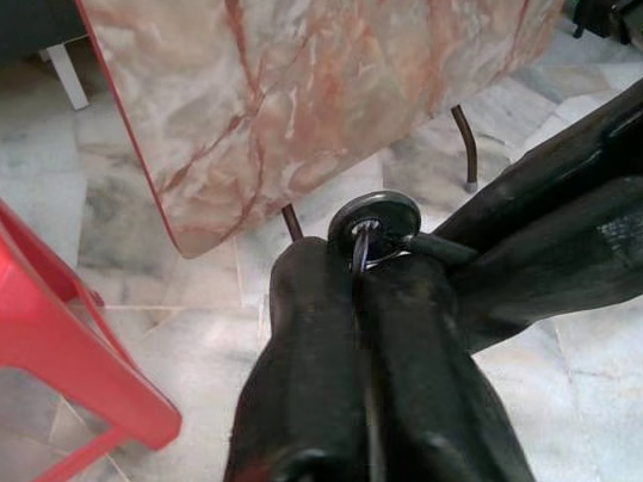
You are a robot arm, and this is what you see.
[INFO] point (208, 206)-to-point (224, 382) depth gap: 184mm
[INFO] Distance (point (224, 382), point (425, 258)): 816mm
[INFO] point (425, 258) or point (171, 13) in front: point (425, 258)
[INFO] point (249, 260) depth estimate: 1000mm
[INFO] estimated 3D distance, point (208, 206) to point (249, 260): 350mm
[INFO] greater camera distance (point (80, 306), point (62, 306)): point (80, 306)
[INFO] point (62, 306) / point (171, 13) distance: 321mm
